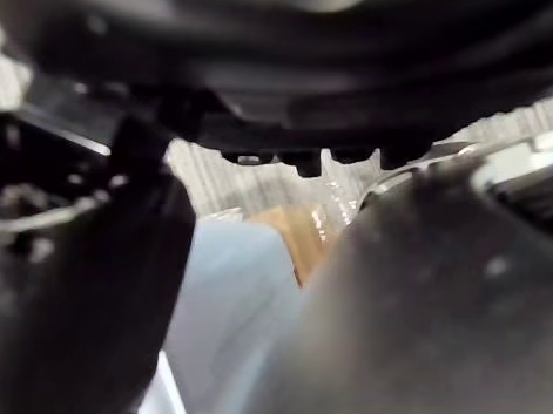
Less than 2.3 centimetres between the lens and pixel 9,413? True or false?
False

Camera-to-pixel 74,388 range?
5.8 centimetres

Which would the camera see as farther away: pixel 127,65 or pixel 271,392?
Pixel 271,392

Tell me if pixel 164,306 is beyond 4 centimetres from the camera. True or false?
True

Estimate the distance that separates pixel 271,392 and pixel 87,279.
5.1 centimetres

